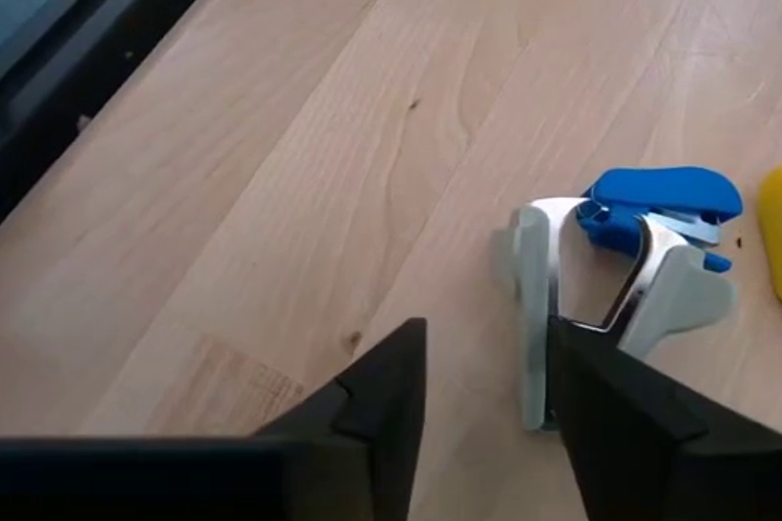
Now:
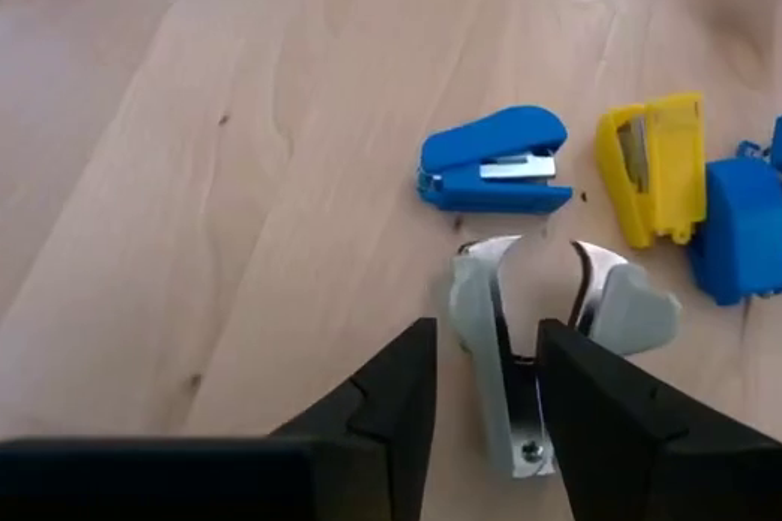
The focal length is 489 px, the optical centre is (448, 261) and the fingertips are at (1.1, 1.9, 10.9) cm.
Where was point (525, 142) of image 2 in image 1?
[698, 204]
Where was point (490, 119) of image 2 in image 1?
[668, 170]
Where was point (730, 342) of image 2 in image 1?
out of view
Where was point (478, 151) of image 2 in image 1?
[651, 198]
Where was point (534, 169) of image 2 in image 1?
[698, 232]
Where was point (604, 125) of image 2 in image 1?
[775, 175]
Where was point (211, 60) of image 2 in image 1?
[411, 48]
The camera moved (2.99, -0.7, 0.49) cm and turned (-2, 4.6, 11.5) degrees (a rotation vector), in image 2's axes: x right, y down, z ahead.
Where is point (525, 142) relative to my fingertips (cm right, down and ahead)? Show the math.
Same point in image 1: (698, 204)
Lens distortion: small
With the camera's turn undone = (698, 204) rotated by (2, -4.6, -11.5) degrees = (635, 146)
Parallax in x = 635 − 525 = 110 px
Pixels from centre = 635 − 448 = 187 px
Depth = (focal length × move right − pixels from centre × move ahead) / parallax = (489 × 2.99 − 187 × 0.49) / 110 = (1462.11 − 91.63) / 110 = 1370.48 / 110 = 12.5 cm
Right of the camera = (x − centre x) × depth / focal length = (525 − 448) × 12.5 / 489 = 2.0 cm
Down from the camera = (y − centre y) × depth / focal length = (142 − 261) × 12.5 / 489 = -3.0 cm
Offset = (right, down, depth) − fingertips = (2.0, -3.0, 12.5) − (1.1, 1.9, 10.9) = (0.9, -4.9, 1.6) cm
Would closing now pinch that exact spot? no
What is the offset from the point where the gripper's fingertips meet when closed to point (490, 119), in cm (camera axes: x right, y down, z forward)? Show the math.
Same point in image 1: (668, 170)
Lens distortion: small
With the camera's turn undone = (668, 170) rotated by (2, -4.6, -11.5) degrees = (601, 118)
Parallax in x = 601 − 490 = 111 px
Pixels from centre = 601 − 448 = 153 px
Depth = (focal length × move right − pixels from centre × move ahead) / parallax = (489 × 2.99 − 153 × 0.49) / 111 = (1462.11 − 74.97) / 111 = 1387.14 / 111 = 12.5 cm
Right of the camera = (x − centre x) × depth / focal length = (490 − 448) × 12.5 / 489 = 1.1 cm
Down from the camera = (y − centre y) × depth / focal length = (119 − 261) × 12.5 / 489 = -3.6 cm
Offset = (right, down, depth) − fingertips = (1.1, -3.6, 12.5) − (1.1, 1.9, 10.9) = (0.0, -5.5, 1.6) cm
Would closing now pinch that exact spot? no
